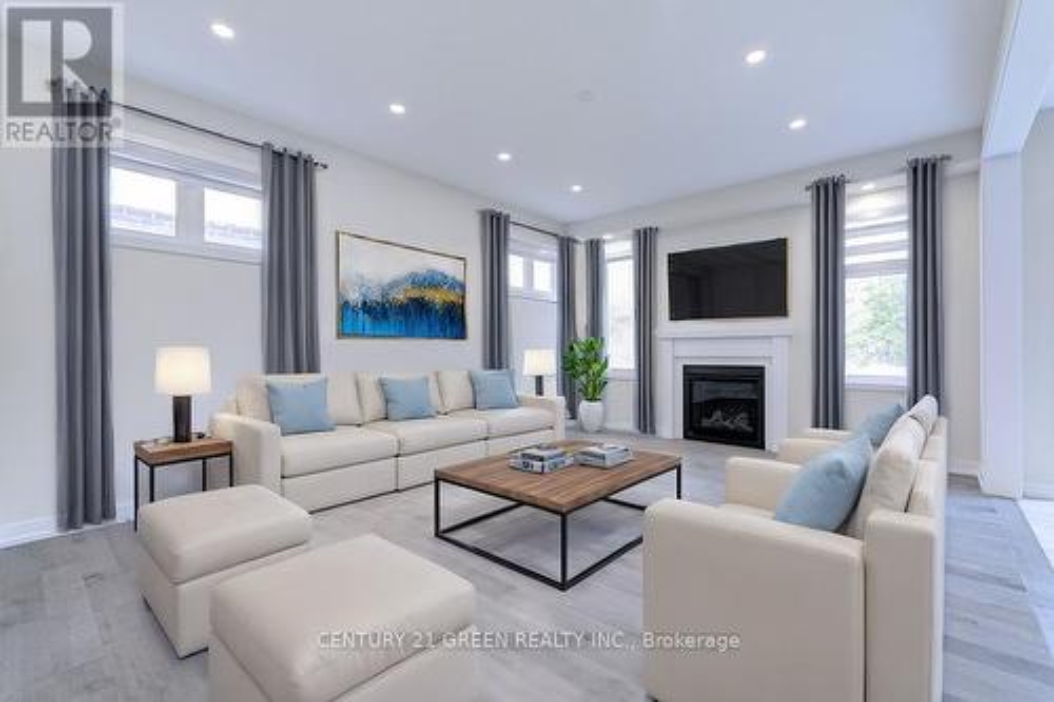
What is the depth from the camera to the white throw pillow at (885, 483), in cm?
132.7
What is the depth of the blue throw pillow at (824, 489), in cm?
142.6
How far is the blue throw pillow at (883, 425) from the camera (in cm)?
222.9
